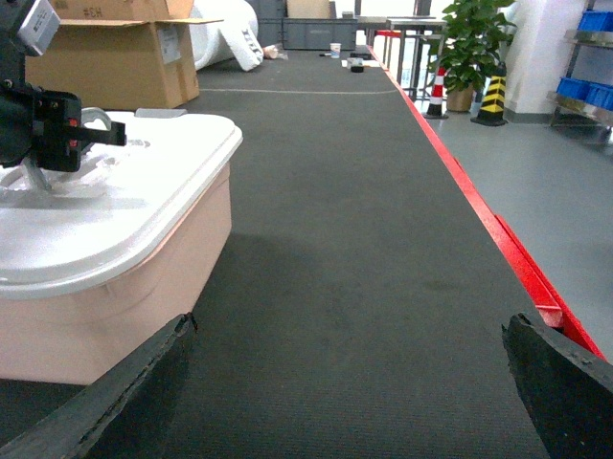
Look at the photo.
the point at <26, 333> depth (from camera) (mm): 277
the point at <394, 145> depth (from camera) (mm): 927
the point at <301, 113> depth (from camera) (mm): 1183
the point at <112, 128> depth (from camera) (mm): 307
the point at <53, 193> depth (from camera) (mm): 296
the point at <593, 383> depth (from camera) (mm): 72
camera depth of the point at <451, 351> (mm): 373
